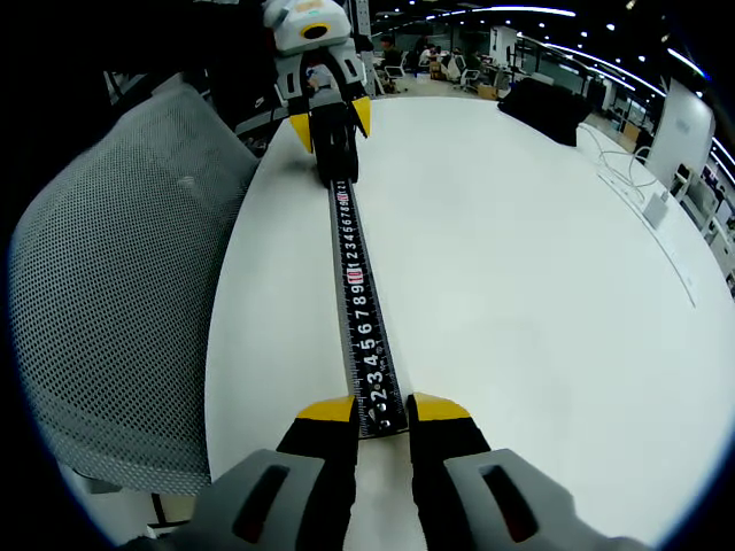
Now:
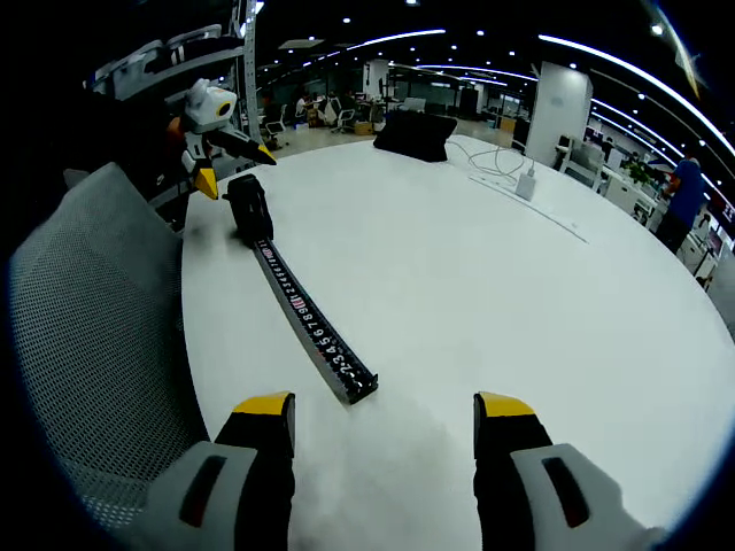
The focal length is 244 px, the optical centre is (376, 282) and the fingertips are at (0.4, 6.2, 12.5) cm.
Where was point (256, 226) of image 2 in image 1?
[337, 163]
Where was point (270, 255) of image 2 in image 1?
[345, 201]
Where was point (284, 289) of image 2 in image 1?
[344, 250]
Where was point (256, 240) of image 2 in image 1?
[334, 180]
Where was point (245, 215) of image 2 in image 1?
[325, 147]
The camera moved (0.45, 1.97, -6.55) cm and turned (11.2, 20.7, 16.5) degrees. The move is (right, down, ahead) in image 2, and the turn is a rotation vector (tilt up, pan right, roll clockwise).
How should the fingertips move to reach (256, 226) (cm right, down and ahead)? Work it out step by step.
Match in image 1: (337, 163)
Lens distortion: too large to triangulate
Depth by eye ≈ 28.0 cm
Right of the camera ≈ -15.4 cm
Down from the camera ≈ -7.1 cm
Offset = (right, down, depth) − fingertips = (-15.4, -7.1, 28.0) − (0.4, 6.2, 12.5) = (-15.8, -13.3, 15.5) cm
If I closed now, would that point be between the fingertips? no
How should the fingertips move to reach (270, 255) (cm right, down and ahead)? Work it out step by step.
Match in image 1: (345, 201)
Lens distortion: too large to triangulate
Depth by eye ≈ 26.4 cm
Right of the camera ≈ -12.4 cm
Down from the camera ≈ -3.1 cm
Offset = (right, down, depth) − fingertips = (-12.4, -3.1, 26.4) − (0.4, 6.2, 12.5) = (-12.8, -9.3, 13.9) cm
If I closed now, would that point be between the fingertips? no
